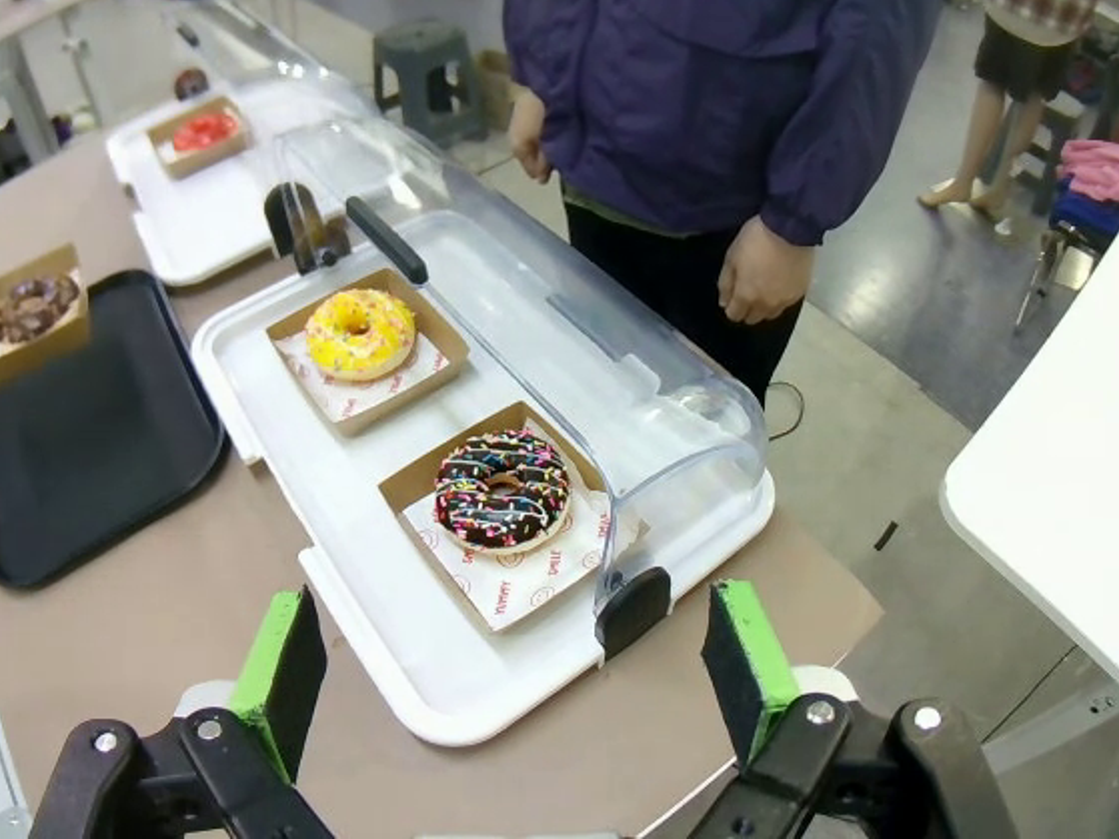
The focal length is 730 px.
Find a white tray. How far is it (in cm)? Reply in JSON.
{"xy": [453, 679], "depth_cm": 42.9}
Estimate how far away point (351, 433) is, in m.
0.555
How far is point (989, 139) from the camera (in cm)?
202.6
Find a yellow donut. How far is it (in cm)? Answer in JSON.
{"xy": [361, 333], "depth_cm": 61.2}
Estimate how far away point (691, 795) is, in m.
0.383
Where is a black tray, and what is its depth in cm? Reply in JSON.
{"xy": [93, 443], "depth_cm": 56.1}
